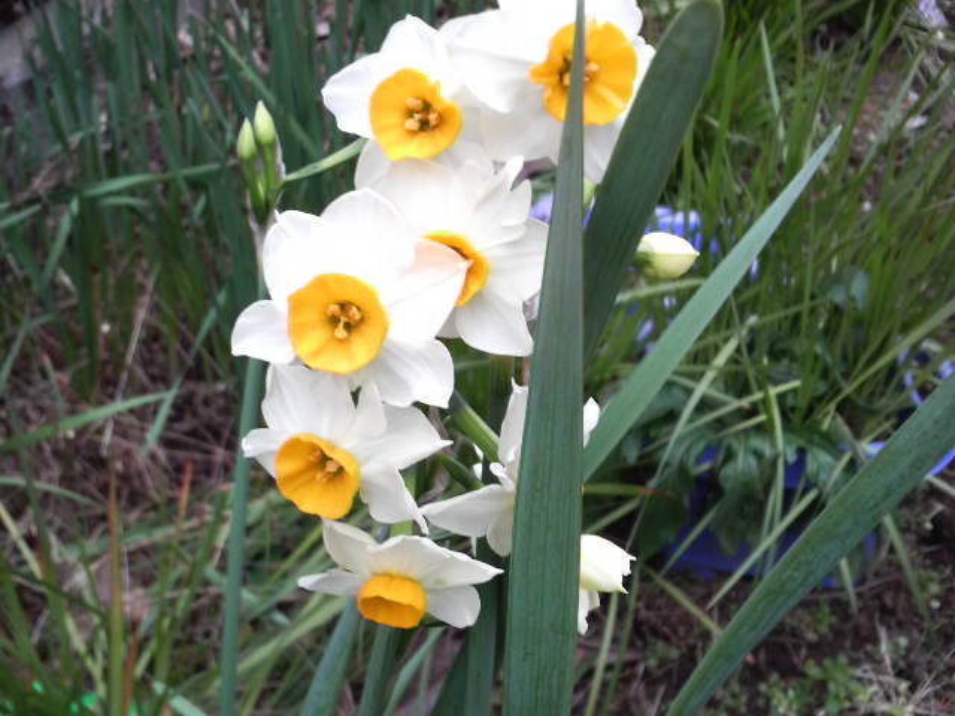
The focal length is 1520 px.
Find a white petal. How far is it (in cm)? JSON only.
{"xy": [426, 293], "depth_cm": 28.1}
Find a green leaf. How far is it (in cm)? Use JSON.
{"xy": [691, 321], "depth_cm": 33.1}
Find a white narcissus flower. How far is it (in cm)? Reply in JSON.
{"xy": [357, 300], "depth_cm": 28.3}
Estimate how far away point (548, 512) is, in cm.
27.9
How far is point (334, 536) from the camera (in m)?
0.307
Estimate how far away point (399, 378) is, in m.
0.283
